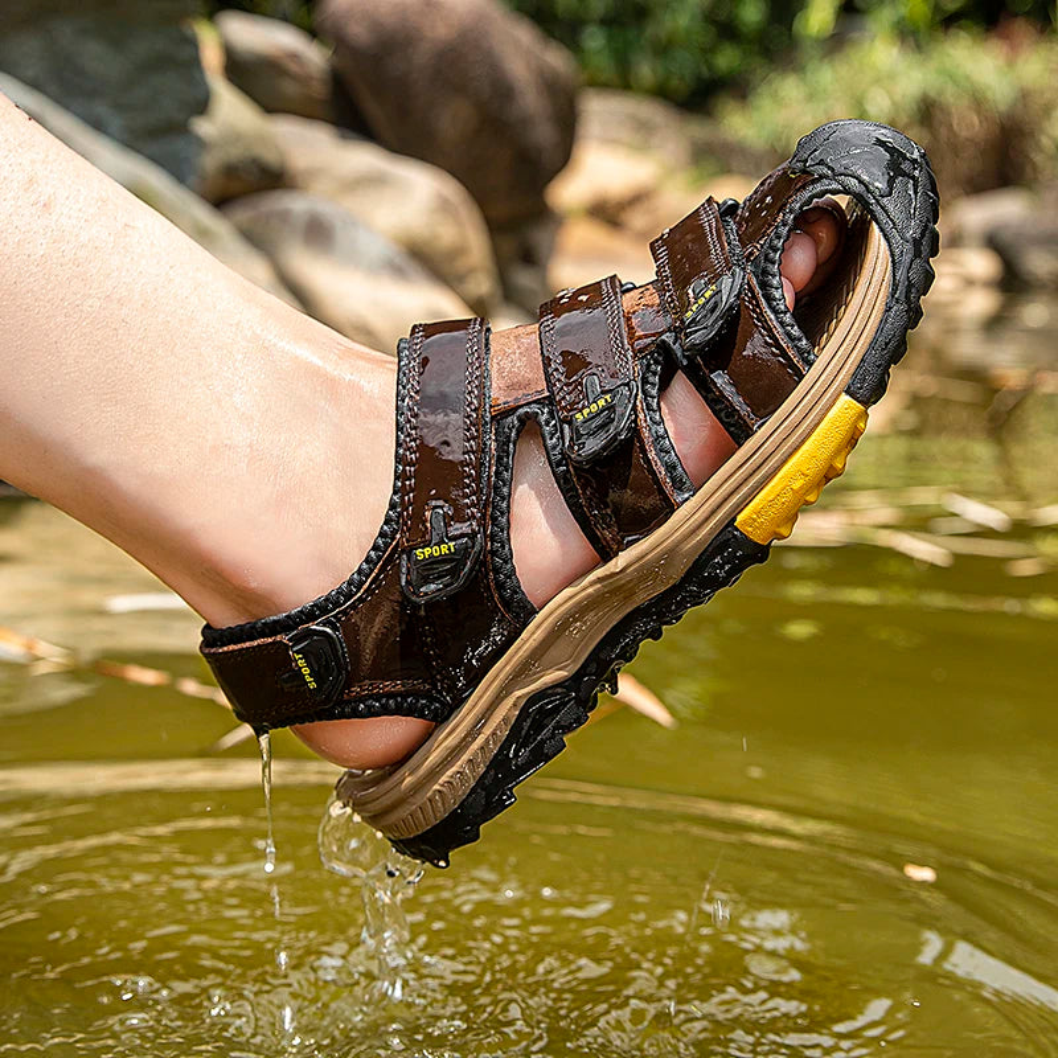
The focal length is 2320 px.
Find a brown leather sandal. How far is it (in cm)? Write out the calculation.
Location: (605, 476)
Edges: (340, 783), (922, 154)
Size in pixels = sqrt((922 - 340)^2 + (783 - 154)^2) = 857 px
Physical size ≈ 28.0 cm
Distance from the camera = focal length * physical size / size in pixels = 2320 * 28.0 / 857 = 75.8 cm
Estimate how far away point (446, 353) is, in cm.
77.3
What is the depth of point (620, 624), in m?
0.762
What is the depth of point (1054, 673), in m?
1.057
